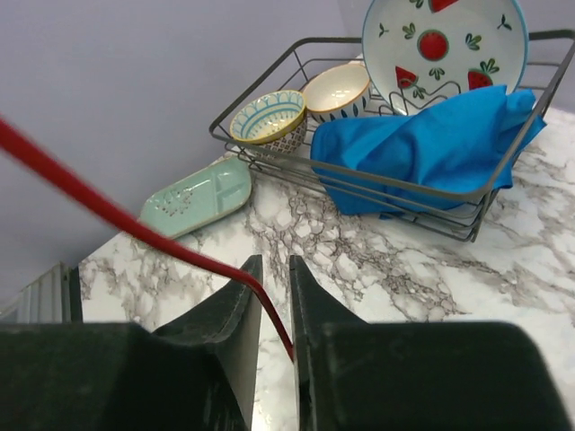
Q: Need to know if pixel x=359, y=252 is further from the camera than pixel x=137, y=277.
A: no
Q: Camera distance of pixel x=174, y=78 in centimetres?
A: 61.5
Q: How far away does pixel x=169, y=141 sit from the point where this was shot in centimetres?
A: 66.6
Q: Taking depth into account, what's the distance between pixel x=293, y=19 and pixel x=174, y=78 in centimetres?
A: 25.2
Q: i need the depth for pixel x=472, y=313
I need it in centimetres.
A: 33.8
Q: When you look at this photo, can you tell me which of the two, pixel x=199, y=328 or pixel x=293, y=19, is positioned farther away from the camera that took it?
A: pixel x=293, y=19
